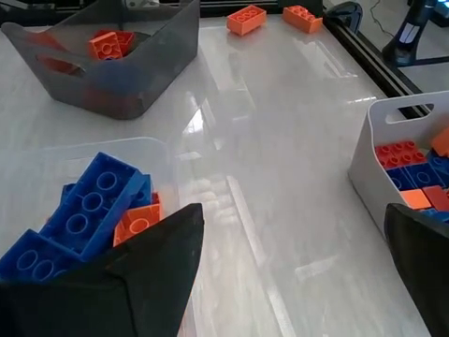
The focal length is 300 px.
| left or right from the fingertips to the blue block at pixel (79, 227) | Left |
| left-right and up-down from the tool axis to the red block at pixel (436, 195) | Right 15 centimetres, down 6 centimetres |
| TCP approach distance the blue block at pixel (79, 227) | 7 centimetres |
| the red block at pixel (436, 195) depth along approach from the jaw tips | 16 centimetres |
